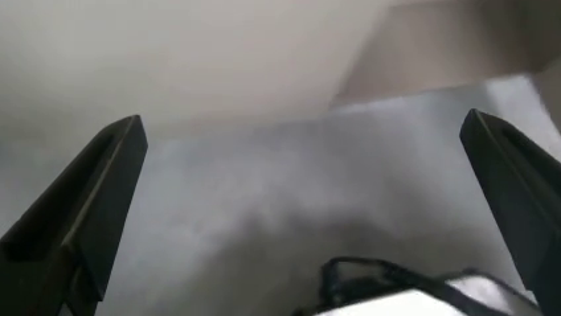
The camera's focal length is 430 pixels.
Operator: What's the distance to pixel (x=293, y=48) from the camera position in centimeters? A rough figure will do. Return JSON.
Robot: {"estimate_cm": 42}
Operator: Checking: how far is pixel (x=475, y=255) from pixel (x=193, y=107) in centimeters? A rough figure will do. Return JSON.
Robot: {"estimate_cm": 57}
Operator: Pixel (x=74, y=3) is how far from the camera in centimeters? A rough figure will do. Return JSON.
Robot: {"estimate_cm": 28}
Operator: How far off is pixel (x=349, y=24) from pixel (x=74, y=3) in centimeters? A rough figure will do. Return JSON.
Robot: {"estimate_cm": 23}
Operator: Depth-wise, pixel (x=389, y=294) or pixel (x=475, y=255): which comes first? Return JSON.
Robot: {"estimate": "pixel (x=389, y=294)"}
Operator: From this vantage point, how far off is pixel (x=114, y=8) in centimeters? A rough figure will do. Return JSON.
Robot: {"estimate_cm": 29}
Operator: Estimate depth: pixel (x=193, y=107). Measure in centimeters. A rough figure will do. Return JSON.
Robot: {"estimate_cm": 53}
